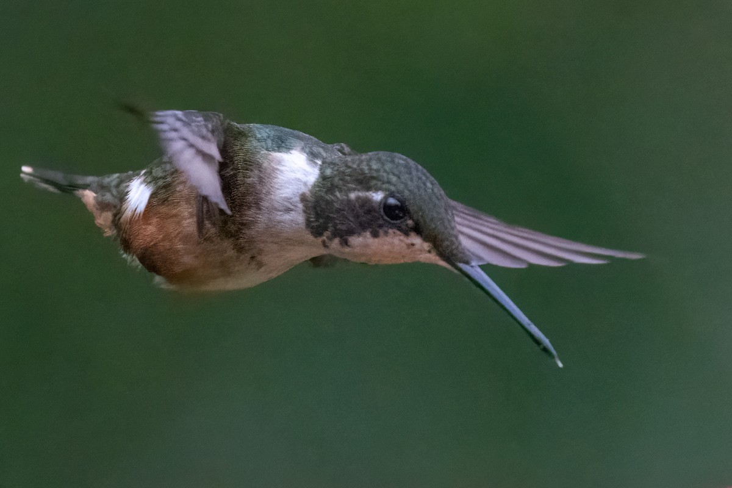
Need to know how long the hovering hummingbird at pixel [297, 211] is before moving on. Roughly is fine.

7cm.

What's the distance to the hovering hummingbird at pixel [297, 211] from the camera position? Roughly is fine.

12cm.

